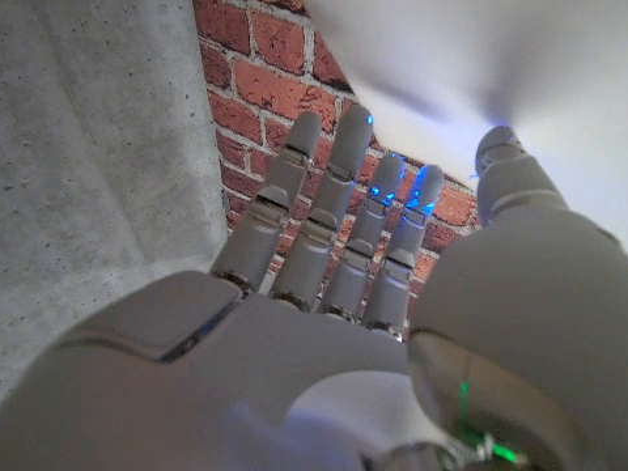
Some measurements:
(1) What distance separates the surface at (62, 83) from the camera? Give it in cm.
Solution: 47.6 cm
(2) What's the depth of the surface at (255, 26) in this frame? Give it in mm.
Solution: 455 mm
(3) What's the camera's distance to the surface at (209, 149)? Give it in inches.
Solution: 29.3 in
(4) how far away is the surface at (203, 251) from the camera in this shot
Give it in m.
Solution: 0.857 m
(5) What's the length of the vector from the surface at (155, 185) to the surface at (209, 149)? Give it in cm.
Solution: 14.9 cm
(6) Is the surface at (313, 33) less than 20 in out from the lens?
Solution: Yes
